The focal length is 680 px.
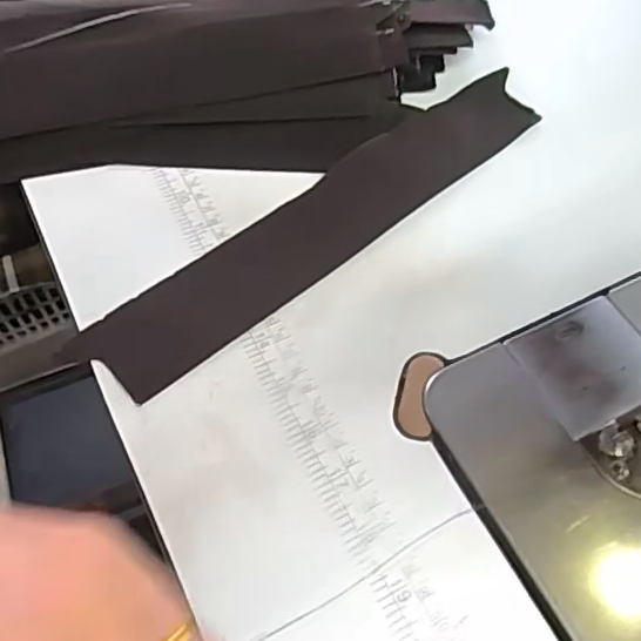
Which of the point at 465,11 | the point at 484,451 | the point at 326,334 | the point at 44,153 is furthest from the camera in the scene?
the point at 465,11

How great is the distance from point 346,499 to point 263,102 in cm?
22.8

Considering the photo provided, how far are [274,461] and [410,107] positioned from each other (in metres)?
0.231

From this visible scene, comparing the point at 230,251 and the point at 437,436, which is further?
the point at 230,251

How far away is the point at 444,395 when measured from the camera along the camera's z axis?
1.022ft

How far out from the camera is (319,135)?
0.388 metres

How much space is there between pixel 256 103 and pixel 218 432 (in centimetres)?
19.3

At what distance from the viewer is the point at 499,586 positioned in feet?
0.878

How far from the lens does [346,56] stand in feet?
1.278

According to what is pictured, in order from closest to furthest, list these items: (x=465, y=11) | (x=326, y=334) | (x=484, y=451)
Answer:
1. (x=484, y=451)
2. (x=326, y=334)
3. (x=465, y=11)

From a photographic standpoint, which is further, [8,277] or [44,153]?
[8,277]

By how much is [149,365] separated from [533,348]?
0.595 feet

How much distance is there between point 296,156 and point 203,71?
0.235 ft

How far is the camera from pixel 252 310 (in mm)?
330

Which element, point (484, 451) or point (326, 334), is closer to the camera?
point (484, 451)

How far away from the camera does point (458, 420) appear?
11.98 inches

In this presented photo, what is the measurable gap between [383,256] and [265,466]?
4.96 inches

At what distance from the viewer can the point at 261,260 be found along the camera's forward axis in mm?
349

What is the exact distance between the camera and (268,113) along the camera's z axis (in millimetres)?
387

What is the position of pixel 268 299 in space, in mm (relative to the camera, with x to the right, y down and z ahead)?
(-26, -10, 333)

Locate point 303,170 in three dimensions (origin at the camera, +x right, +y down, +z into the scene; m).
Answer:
(-0.010, -0.084, 0.380)

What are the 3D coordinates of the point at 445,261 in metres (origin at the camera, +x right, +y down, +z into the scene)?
(0.064, -0.030, 0.347)

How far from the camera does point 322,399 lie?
0.309 metres
